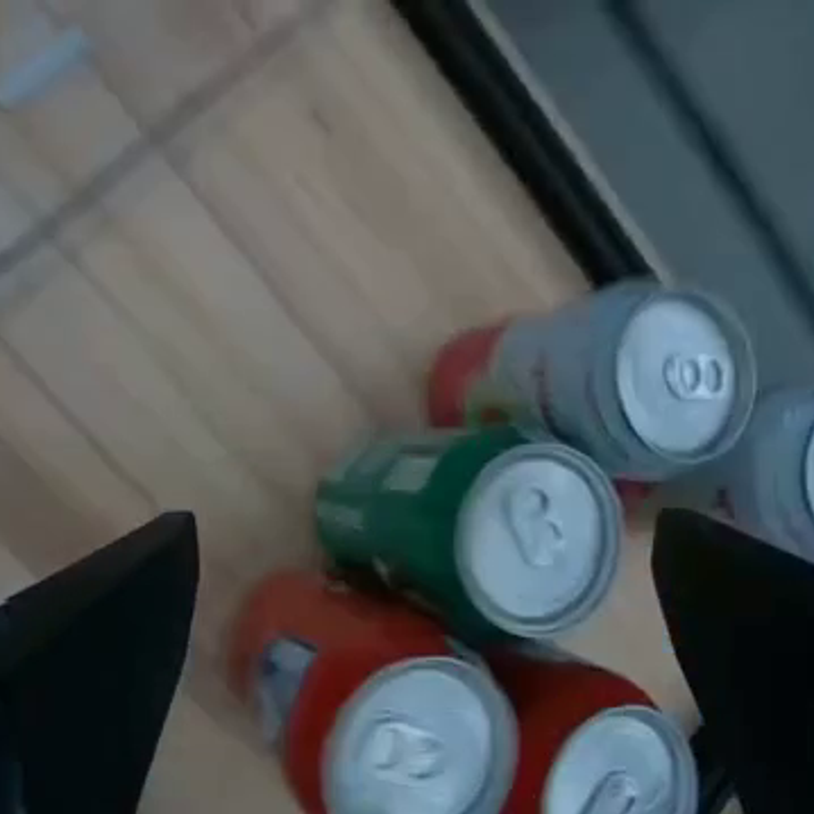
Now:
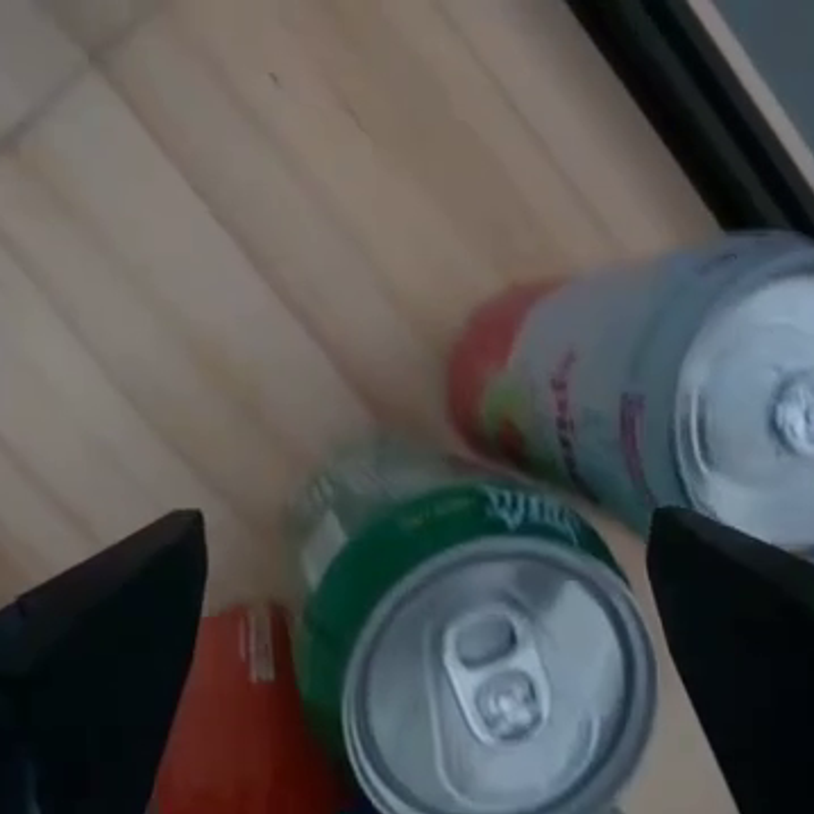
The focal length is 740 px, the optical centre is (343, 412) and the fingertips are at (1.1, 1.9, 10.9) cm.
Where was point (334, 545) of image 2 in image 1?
[426, 465]
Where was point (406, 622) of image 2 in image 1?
[489, 494]
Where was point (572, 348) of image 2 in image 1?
[542, 350]
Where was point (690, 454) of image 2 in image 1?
[626, 400]
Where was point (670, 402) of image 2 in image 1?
[612, 372]
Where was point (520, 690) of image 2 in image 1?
[551, 533]
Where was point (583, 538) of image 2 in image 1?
[571, 452]
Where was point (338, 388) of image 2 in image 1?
[348, 401]
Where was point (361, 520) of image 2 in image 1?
[444, 448]
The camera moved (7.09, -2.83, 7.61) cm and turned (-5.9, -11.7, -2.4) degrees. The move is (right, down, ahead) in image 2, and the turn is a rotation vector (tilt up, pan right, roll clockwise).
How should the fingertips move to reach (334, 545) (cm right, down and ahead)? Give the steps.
Same point in image 1: (426, 465)
Lens distortion: small
With the camera's turn undone = (426, 465) rotated by (5.9, 11.7, 2.4) degrees = (584, 396)
Disparity in x = 584 - 334 = 250 px
Pixels from centre = 584 - 343 = 241 px
Depth = (focal length * move right - pixels from centre * move ahead) / disparity = (740 * 7.09 - 241 * 7.61) / 250 = (5246.6 - 1834.01) / 250 = 3412.59 / 250 = 13.7 cm
Right of the camera = (x - centre x) * depth / focal length = (334 - 343) * 13.7 / 740 = -0.2 cm
Down from the camera = (y - centre y) * depth / focal length = (545 - 412) * 13.7 / 740 = 2.5 cm
Offset = (right, down, depth) - fingertips = (-0.2, 2.5, 13.7) - (1.1, 1.9, 10.9) = (-1.3, 0.6, 2.8) cm
Between the fingers? no
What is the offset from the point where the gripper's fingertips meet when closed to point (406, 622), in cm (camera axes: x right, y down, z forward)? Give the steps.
Same point in image 1: (489, 494)
Lens distortion: small
With the camera's turn undone = (489, 494) rotated by (5.9, 11.7, 2.4) degrees = (651, 430)
Disparity in x = 651 - 406 = 245 px
Pixels from centre = 651 - 343 = 308 px
Depth = (focal length * move right - pixels from centre * move ahead) / disparity = (740 * 7.09 - 308 * 7.61) / 245 = (5246.6 - 2343.88) / 245 = 2902.72 / 245 = 11.8 cm
Right of the camera = (x - centre x) * depth / focal length = (406 - 343) * 11.8 / 740 = 1.0 cm
Down from the camera = (y - centre y) * depth / focal length = (622 - 412) * 11.8 / 740 = 3.3 cm
Offset = (right, down, depth) - fingertips = (1.0, 3.3, 11.8) - (1.1, 1.9, 10.9) = (-0.1, 1.4, 0.9) cm
Between the fingers? maybe
